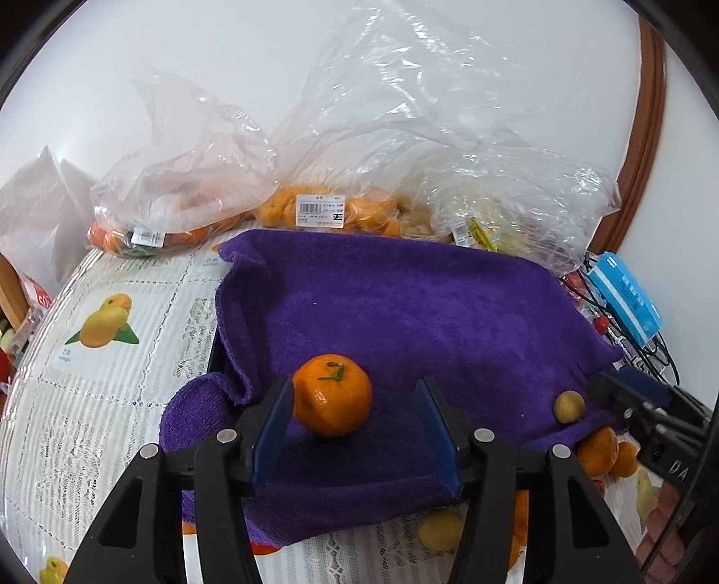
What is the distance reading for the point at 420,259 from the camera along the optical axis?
0.260 metres

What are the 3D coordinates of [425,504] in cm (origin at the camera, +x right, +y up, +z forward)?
(3.5, -9.4, 10.8)

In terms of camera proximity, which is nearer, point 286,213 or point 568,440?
point 568,440

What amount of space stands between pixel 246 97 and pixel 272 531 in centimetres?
44.6

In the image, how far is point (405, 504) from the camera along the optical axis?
0.103 metres

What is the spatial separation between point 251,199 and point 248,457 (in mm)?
175

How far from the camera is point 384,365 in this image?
0.188m

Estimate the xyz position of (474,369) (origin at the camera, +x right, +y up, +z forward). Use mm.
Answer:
(92, -44, 197)

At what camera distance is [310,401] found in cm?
12.6

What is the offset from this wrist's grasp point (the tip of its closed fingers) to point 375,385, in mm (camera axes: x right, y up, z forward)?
(13, -13, 44)

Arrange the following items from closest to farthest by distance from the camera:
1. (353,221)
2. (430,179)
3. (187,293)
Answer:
(187,293) < (430,179) < (353,221)

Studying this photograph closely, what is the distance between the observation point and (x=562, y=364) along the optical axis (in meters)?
0.211

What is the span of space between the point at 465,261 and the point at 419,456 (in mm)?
203

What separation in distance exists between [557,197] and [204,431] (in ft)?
1.004

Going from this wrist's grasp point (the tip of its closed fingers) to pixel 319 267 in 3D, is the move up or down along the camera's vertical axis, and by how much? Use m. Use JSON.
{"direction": "up", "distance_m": 0.075}

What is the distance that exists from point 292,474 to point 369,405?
5.6 cm

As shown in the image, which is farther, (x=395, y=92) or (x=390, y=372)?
(x=390, y=372)

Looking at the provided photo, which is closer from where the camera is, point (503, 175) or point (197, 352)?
point (197, 352)

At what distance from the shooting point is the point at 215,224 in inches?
10.75

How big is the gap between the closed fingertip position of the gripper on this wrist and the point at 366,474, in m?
0.054

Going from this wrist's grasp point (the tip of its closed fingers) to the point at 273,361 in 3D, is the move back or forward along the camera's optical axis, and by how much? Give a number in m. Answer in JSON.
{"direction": "forward", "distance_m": 0.043}

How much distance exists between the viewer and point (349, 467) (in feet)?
0.438

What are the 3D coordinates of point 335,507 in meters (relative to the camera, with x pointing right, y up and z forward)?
(-0.008, -0.082, 0.094)

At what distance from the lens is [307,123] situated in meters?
0.158

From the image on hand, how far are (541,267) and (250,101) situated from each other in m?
0.438

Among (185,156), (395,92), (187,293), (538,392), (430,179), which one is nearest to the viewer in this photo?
(395,92)

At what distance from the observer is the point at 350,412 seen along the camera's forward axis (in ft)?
0.423
